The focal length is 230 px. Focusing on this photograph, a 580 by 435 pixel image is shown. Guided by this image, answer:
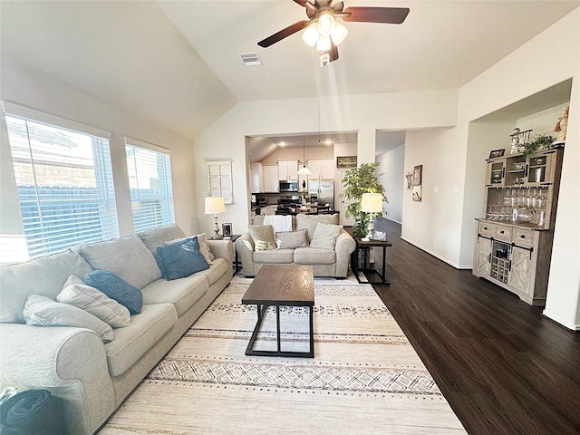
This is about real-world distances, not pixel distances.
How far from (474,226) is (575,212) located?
1.65 meters

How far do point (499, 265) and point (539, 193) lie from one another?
1.06 metres

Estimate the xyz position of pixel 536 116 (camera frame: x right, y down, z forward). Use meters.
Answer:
(3.46, -1.42, 3.26)

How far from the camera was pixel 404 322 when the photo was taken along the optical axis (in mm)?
2430

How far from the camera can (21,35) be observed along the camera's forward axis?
183 cm

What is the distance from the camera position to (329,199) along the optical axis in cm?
781

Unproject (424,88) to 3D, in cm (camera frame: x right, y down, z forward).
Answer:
(228, -219, 392)

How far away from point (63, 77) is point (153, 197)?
5.86ft

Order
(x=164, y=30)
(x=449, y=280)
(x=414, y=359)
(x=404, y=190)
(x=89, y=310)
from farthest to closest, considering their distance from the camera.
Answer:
(x=404, y=190)
(x=449, y=280)
(x=164, y=30)
(x=414, y=359)
(x=89, y=310)

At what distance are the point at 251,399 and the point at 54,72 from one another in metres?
3.33

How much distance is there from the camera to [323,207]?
7.32 meters

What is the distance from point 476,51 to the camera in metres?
2.87

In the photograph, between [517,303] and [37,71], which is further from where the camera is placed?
[517,303]

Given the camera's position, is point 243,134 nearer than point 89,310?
No

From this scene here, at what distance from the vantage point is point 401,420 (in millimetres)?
1409

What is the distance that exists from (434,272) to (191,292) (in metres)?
3.66

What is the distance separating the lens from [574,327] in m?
2.24

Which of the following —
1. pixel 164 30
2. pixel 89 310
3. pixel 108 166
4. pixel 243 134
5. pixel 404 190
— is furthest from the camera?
pixel 404 190

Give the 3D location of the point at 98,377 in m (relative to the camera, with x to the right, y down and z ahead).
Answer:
(-1.09, 0.91, 1.32)

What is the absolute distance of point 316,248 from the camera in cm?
358

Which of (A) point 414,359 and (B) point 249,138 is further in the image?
(B) point 249,138

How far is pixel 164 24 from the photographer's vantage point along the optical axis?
2.34 meters

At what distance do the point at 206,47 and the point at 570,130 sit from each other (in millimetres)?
3954
